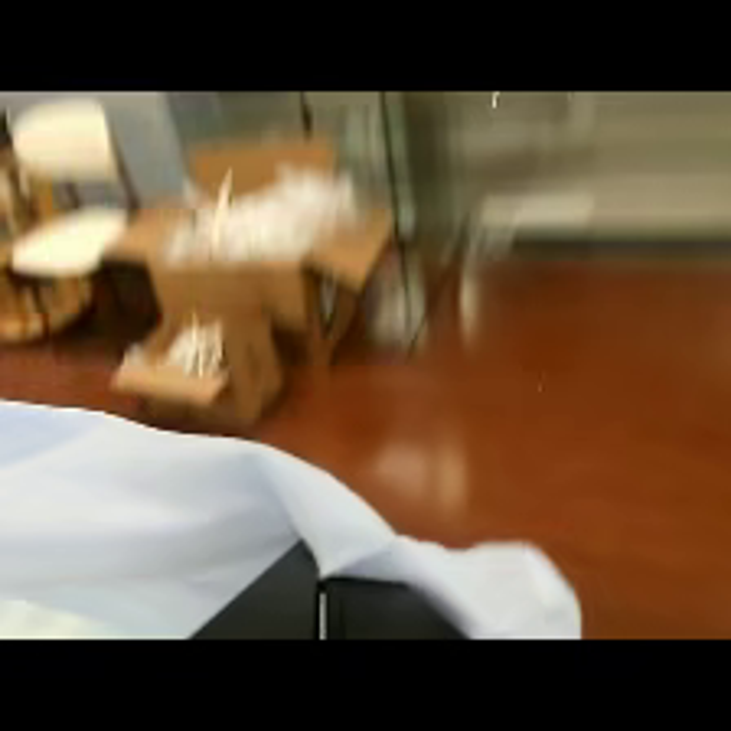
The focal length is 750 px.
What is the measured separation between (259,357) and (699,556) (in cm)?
125.9

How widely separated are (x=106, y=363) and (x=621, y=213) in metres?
1.779

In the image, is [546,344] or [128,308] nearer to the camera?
[546,344]

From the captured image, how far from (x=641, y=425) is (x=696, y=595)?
20.28 inches

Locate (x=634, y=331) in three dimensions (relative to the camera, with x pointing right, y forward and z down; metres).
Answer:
(0.919, 2.170, -0.221)

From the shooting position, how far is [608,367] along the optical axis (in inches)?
81.37

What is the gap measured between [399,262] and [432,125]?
475 millimetres

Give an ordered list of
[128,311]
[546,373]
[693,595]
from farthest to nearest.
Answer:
[128,311] > [546,373] > [693,595]

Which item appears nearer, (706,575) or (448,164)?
(706,575)

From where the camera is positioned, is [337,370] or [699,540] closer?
[699,540]

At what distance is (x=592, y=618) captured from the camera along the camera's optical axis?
147.4 cm

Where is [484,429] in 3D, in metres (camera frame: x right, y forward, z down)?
(0.439, 1.962, 0.057)

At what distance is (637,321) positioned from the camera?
220.5cm

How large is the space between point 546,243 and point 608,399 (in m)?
0.828

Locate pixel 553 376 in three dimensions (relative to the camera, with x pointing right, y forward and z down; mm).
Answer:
(655, 2077, -85)

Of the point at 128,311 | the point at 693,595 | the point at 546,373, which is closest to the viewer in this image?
the point at 693,595

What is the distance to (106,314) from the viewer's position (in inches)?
112.05

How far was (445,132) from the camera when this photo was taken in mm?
2458

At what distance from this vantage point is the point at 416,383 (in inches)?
85.54

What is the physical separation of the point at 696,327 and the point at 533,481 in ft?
2.537

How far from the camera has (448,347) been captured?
2280 millimetres

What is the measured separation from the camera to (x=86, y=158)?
249.2 centimetres

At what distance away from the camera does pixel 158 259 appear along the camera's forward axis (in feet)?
7.441
